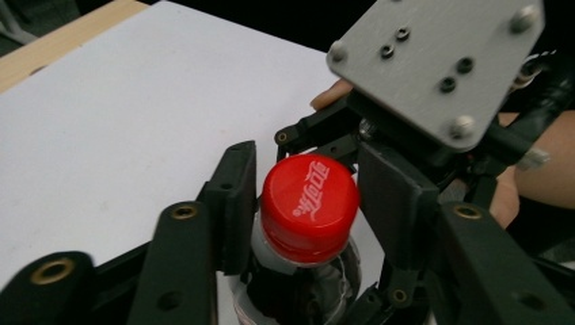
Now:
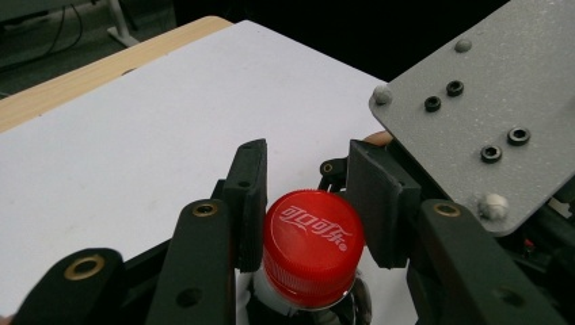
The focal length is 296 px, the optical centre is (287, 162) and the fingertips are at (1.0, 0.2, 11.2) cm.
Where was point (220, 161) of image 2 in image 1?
[167, 151]
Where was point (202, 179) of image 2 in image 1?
[153, 170]
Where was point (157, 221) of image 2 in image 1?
[114, 221]
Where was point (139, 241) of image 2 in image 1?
[97, 245]
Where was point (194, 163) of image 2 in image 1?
[140, 156]
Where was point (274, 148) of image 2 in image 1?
[220, 128]
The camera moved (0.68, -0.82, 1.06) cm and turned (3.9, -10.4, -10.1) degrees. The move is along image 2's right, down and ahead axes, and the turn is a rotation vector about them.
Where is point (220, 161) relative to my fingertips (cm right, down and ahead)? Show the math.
Same point in image 1: (167, 151)
Lens distortion: small
Corrected for the turn = (167, 151) rotated by (-3.9, 10.4, 10.1) degrees = (228, 156)
Parallax in x = 228 - 220 = 8 px, too small to triangulate
Depth ≈ 35.6 cm
Right of the camera = (x - centre x) · depth / focal length = (220 - 287) · 35.6 / 296 = -8.1 cm
Down from the camera = (y - centre y) · depth / focal length = (161 - 162) · 35.6 / 296 = -0.1 cm
From the fingertips = (right, down, depth) - fingertips = (-8.1, -0.1, 35.6) - (1.0, 0.2, 11.2) = (-9.1, -0.3, 24.4) cm
Between the fingers? no
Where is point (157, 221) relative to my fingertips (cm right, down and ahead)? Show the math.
Same point in image 1: (114, 221)
Lens distortion: small, but the shift is too small to rely on once the turn is undone
Depth ≈ 30.1 cm
Right of the camera = (x - centre x) · depth / focal length = (157 - 287) · 30.1 / 296 = -13.2 cm
Down from the camera = (y - centre y) · depth / focal length = (221 - 162) · 30.1 / 296 = 6.0 cm
From the fingertips = (right, down, depth) - fingertips = (-13.2, 6.0, 30.1) - (1.0, 0.2, 11.2) = (-14.2, 5.8, 18.9) cm
Between the fingers? no
